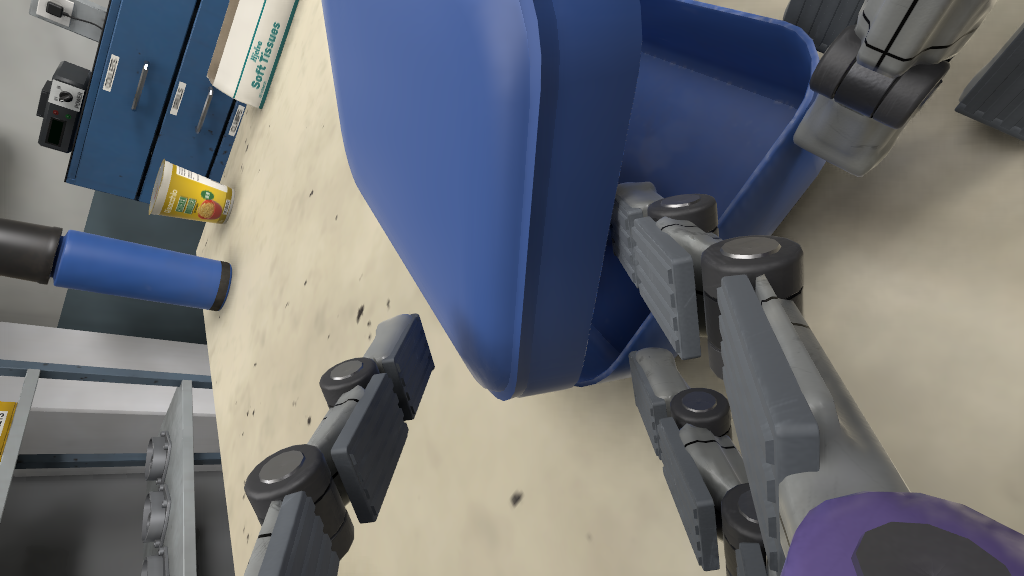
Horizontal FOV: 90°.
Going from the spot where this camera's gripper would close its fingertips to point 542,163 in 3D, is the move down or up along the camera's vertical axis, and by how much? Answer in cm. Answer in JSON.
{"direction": "up", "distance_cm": 4.6}

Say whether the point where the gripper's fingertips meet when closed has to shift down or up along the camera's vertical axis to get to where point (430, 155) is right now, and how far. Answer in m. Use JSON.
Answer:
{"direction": "up", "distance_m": 0.058}

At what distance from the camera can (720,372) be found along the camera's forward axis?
0.283 feet

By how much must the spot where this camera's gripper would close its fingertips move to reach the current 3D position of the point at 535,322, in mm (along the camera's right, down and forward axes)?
(4, -8, -3)

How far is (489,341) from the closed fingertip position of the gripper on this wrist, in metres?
0.011

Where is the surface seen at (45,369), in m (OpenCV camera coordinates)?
(-1.415, 0.247, 1.553)

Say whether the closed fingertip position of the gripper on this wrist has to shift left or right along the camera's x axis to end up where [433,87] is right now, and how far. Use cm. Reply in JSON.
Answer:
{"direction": "left", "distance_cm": 2.4}

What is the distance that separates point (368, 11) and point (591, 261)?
11.9cm

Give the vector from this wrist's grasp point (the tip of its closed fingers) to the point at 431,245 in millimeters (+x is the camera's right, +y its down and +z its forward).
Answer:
(-31, -33, 31)

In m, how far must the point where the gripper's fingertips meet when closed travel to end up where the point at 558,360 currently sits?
0.016

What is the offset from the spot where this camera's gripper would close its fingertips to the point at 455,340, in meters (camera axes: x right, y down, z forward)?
(-0.023, 0.000, 0.034)

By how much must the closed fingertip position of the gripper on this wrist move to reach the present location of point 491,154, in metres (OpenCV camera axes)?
(-0.008, -0.049, -0.028)

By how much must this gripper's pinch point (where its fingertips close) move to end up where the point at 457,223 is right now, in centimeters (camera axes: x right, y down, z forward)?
(-1.9, -3.7, 0.2)

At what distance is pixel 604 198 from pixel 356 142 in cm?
16.6

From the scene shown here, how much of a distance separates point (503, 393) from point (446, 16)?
0.357ft

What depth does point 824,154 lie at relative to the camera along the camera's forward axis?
0.460ft

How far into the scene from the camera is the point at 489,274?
0.451ft

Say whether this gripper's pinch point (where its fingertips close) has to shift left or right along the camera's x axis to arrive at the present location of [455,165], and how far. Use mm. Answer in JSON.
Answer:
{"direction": "left", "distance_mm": 18}

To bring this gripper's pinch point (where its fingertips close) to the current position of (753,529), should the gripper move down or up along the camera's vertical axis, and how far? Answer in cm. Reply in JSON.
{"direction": "down", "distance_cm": 2.7}

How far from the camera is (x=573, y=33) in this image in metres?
0.101
